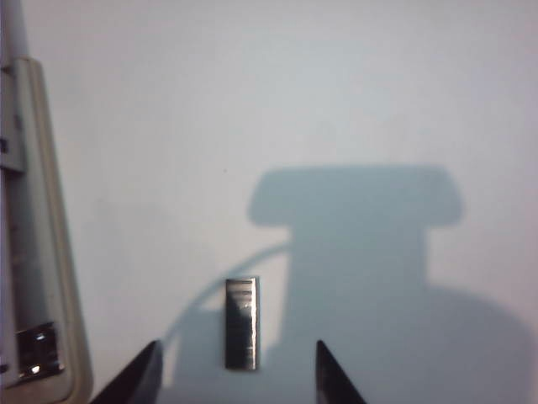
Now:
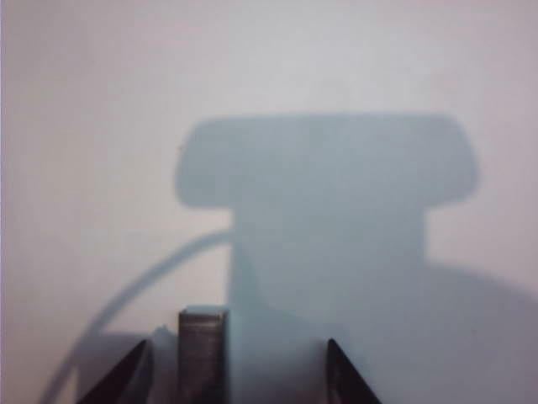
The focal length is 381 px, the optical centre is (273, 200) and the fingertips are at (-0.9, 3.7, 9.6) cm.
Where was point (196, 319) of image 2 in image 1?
[237, 283]
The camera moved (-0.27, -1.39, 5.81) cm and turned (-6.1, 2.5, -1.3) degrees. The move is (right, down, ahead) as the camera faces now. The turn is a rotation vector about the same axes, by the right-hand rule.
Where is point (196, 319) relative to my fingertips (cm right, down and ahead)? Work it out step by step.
In image 1: (237, 283)
Lens distortion: small
Corrected for the turn = (237, 283) rotated by (6.1, -2.5, 1.3) degrees = (219, 241)
Shift in y = 241 - 319 = -78 px
Pixels from centre = 241 - 200 = 41 px
Depth = (focal length × move down - pixels from centre × move ahead) / shift = (381 × (-1.39) - 41 × 5.81) / (-78) = (-529.59 - 238.21) / (-78) = -767.8 / (-78) = 9.8 cm
Right of the camera = (x - centre x) × depth / focal length = (196 - 273) × 9.8 / 381 = -2.0 cm
Down from the camera = (y - centre y) × depth / focal length = (319 - 200) × 9.8 / 381 = 3.1 cm
From the fingertips = (right, down, depth) - fingertips = (-2.0, 3.1, 9.8) - (-0.9, 3.7, 9.6) = (-1.1, -0.6, 0.2) cm
Between the fingers? maybe
